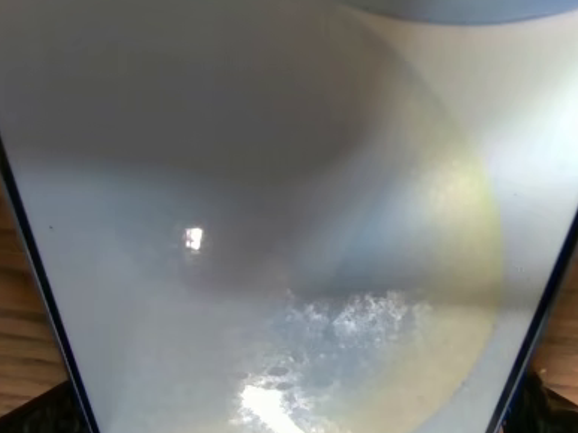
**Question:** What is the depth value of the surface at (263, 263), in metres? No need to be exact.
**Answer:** 0.07 metres

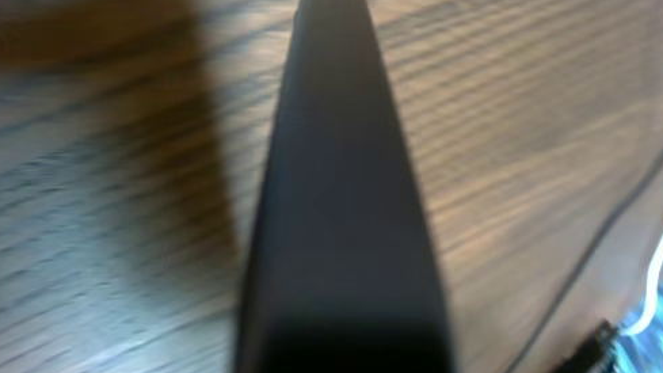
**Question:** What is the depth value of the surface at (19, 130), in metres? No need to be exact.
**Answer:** 0.09 metres

